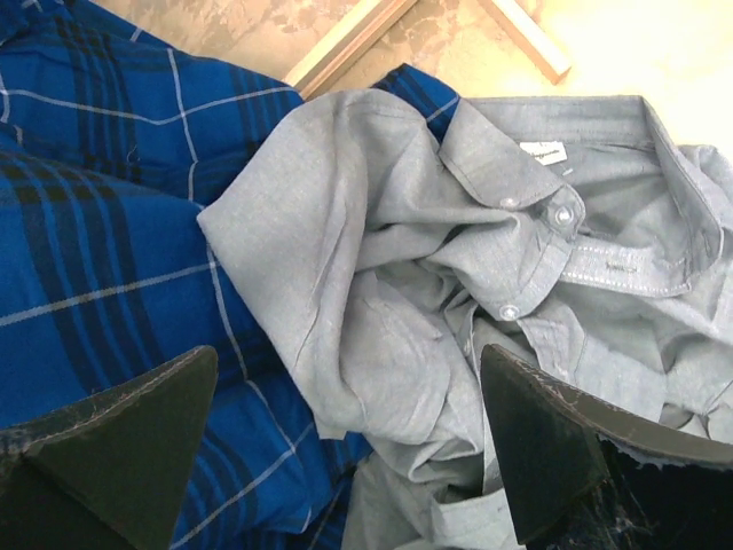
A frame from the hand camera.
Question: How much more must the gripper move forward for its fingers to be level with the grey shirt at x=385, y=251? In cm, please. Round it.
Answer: 11

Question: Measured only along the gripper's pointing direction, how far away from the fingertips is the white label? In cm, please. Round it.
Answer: 22

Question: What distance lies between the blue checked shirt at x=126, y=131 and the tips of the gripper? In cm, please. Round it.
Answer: 30

